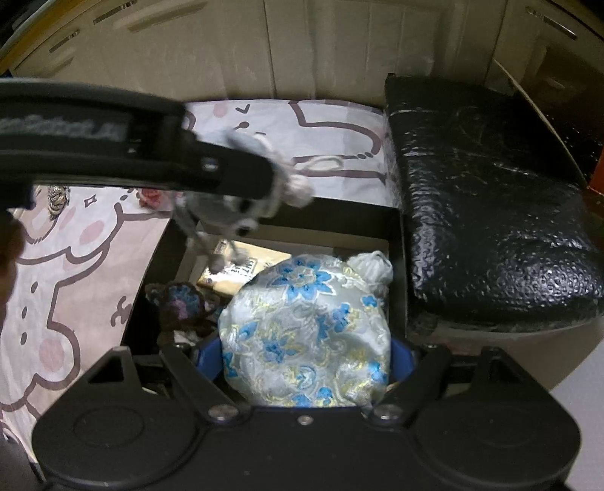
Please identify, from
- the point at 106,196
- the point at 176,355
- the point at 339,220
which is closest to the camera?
the point at 176,355

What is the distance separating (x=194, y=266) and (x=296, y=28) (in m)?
0.392

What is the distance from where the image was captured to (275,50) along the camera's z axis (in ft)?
1.229

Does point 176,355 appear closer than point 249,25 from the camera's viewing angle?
Yes

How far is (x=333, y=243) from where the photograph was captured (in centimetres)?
26.2

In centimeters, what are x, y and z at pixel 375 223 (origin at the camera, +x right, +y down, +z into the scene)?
(5.9, -3.5, 24.1)

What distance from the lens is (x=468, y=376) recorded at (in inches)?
3.02

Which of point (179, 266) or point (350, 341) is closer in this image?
point (350, 341)

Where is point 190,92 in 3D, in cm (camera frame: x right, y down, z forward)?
(-24.6, -35.8, 46.8)

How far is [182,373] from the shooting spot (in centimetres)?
7.0

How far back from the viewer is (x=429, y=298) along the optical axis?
0.176m

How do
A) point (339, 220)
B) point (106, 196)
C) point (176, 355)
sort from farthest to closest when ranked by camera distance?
point (106, 196), point (339, 220), point (176, 355)

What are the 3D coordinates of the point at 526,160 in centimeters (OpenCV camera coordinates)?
(25.8, -12.2, 23.9)

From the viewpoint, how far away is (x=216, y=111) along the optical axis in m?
0.420

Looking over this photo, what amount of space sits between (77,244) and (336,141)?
406 mm

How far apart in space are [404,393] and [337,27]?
1.508 feet

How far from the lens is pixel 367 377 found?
0.097 m

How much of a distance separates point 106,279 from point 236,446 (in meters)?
0.330

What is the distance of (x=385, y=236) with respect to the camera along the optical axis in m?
0.250

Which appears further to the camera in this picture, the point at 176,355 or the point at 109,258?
the point at 109,258

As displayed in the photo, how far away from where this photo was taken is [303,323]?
0.103m

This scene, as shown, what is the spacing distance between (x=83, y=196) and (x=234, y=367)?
456 millimetres

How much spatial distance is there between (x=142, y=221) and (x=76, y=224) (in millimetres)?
140
